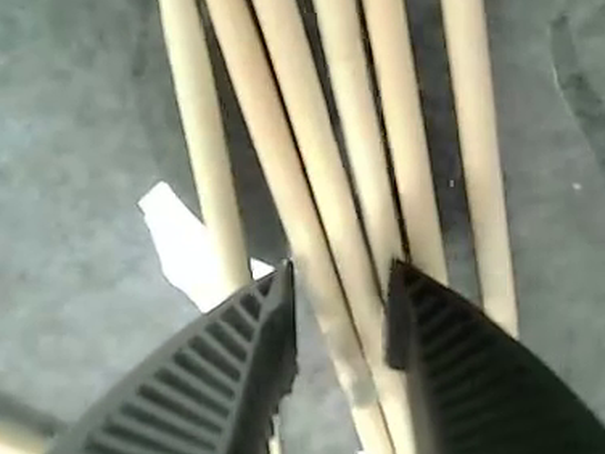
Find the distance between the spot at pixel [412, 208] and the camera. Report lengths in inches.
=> Approximately 4.7 inches
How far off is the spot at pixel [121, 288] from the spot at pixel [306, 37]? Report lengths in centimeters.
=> Approximately 5.7 centimeters
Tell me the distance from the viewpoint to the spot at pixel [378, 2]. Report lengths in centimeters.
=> Approximately 10.2 centimeters
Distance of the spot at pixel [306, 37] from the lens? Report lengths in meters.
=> Approximately 0.108 meters
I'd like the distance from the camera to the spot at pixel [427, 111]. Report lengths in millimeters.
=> Approximately 114 millimeters
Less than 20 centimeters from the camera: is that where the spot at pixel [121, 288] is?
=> Yes
